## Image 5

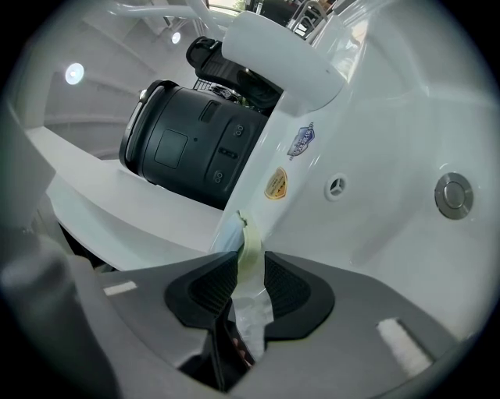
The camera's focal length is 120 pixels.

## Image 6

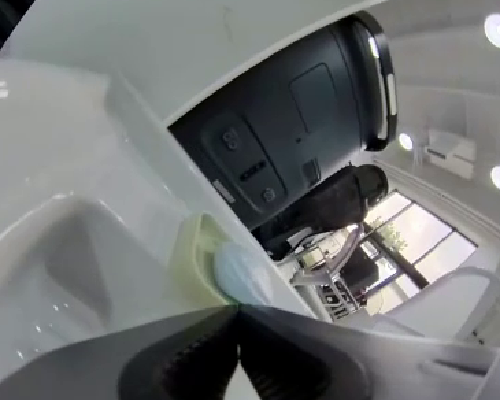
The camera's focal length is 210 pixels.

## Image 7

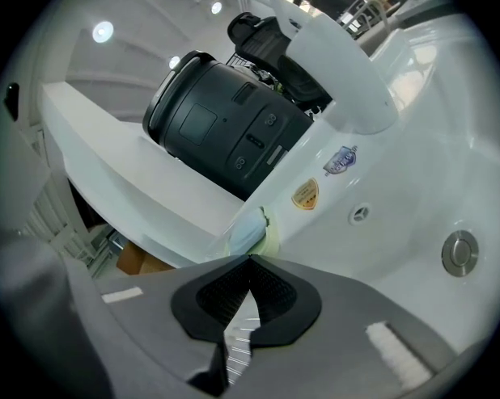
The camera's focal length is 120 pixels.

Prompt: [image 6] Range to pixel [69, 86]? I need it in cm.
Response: 9.0 centimetres

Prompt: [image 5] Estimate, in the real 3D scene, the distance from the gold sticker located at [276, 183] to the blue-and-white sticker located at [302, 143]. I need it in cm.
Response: 5.2 centimetres

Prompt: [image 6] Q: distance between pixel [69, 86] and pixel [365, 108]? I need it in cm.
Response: 69.4 centimetres

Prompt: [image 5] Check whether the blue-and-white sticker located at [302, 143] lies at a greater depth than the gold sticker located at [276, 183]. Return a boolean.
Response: False

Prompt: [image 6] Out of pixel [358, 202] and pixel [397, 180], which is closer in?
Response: Pixel [358, 202]

